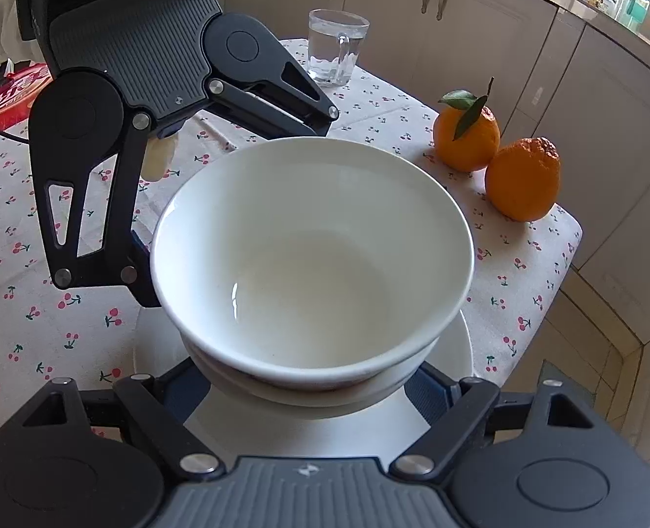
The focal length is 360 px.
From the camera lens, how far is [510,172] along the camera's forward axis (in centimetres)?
32.0

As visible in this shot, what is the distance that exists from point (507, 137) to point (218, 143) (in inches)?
38.80

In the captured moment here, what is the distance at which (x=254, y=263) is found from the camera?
15.4cm

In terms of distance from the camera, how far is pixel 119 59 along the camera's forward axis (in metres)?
0.12

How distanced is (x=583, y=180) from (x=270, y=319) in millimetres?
1107

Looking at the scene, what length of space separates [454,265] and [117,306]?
0.21 m

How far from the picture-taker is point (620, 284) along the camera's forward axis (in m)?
0.89

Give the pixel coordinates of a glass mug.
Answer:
[336, 53]

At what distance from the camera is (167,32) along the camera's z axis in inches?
5.05

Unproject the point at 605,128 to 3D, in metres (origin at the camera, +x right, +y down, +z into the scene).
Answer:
(0.778, -0.377, 0.734)

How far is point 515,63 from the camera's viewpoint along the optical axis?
848 millimetres

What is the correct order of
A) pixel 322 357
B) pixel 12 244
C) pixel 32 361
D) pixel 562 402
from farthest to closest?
pixel 12 244
pixel 32 361
pixel 322 357
pixel 562 402

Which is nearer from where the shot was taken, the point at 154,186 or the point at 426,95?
the point at 154,186

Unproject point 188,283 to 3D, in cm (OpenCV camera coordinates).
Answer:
(-4.6, 0.6, 11.8)

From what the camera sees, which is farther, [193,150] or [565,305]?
[565,305]

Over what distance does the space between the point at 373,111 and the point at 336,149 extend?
0.33 meters

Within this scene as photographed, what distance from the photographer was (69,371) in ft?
0.60

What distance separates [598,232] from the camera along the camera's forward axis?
0.89m
